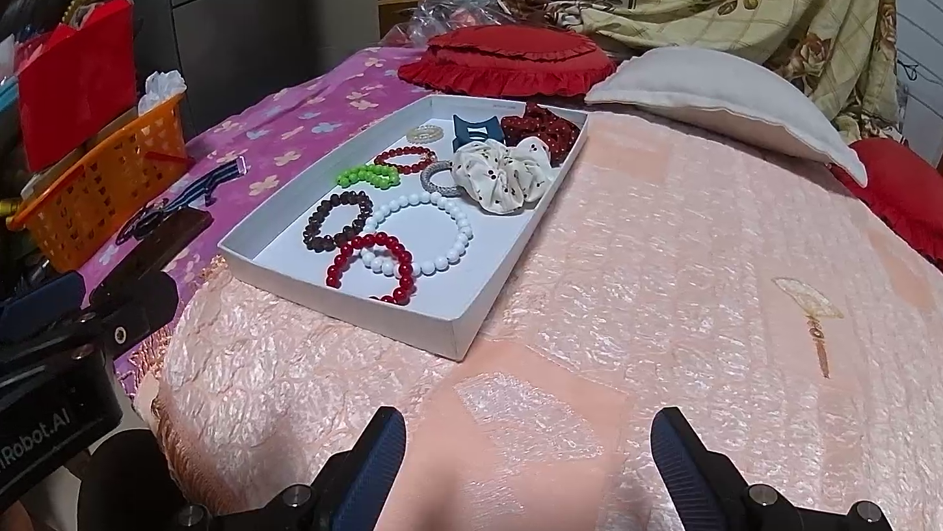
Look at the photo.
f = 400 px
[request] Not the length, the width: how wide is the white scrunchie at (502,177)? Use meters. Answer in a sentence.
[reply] The width of the white scrunchie at (502,177) is 0.078 m.
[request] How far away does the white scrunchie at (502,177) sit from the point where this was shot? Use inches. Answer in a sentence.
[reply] The camera sees the white scrunchie at (502,177) at a depth of 11.9 in.
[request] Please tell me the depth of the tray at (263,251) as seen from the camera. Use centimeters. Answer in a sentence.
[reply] The tray at (263,251) appears at a camera distance of 27.7 cm.
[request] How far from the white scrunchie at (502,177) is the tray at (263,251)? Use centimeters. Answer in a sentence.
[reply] The distance of the tray at (263,251) from the white scrunchie at (502,177) is about 20.5 cm.
